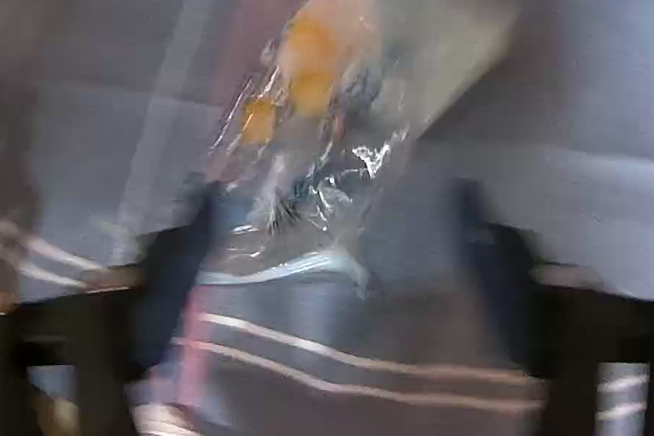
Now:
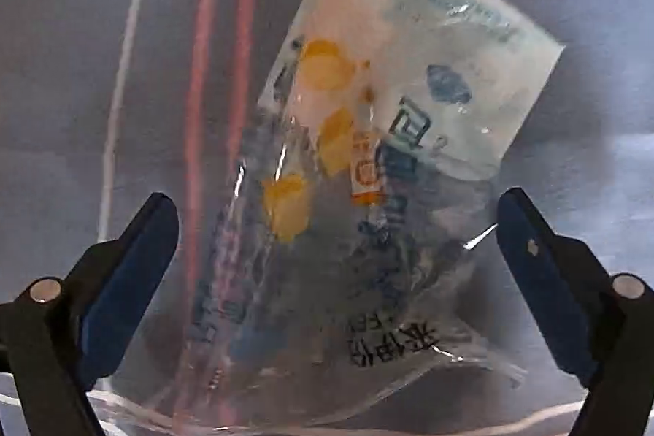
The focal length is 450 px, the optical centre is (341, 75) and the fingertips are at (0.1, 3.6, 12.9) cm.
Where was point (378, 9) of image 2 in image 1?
[369, 8]
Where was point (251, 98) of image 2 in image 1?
[255, 57]
